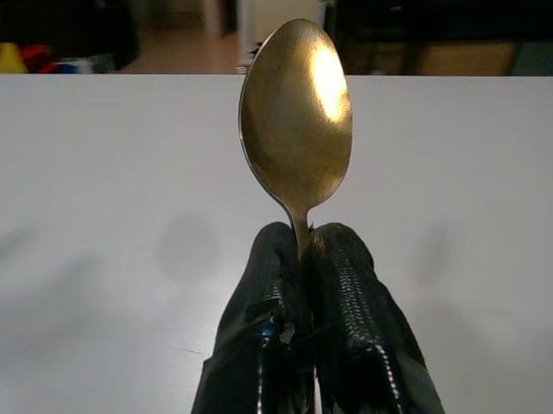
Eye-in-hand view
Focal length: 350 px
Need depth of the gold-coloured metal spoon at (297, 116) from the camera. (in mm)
112
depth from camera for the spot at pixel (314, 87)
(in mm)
115
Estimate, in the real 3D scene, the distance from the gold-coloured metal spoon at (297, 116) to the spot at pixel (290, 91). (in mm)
8
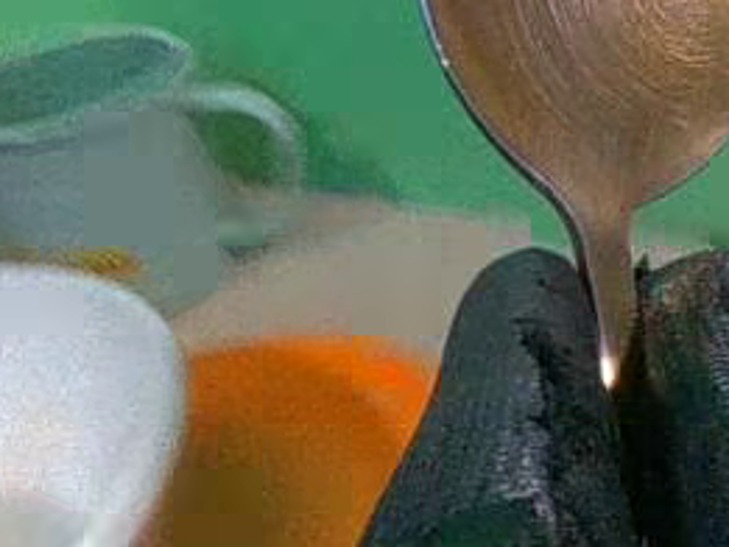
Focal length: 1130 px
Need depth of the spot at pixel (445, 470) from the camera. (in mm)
67
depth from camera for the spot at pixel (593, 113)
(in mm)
108
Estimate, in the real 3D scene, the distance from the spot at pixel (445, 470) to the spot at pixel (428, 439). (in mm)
5
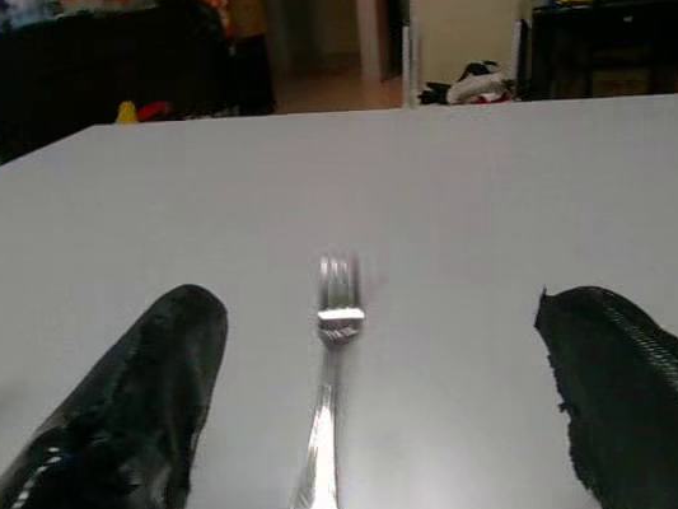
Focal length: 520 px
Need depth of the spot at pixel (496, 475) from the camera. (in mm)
191
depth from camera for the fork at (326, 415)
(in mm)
230
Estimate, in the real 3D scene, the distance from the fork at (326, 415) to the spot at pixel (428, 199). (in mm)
240
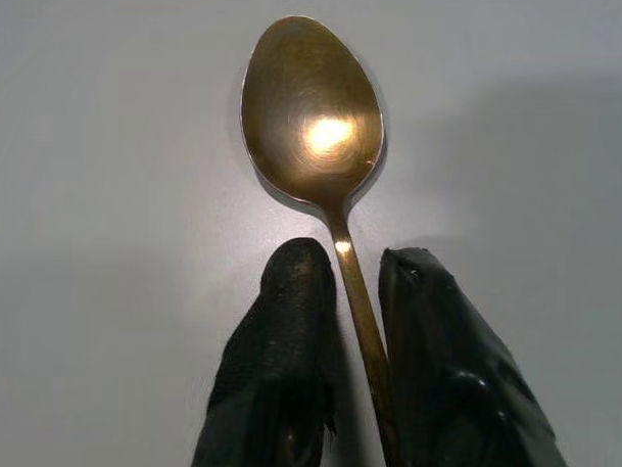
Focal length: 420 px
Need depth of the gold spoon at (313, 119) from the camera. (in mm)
113
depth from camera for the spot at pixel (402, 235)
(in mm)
116
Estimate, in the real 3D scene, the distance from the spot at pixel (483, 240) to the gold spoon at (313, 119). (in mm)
57
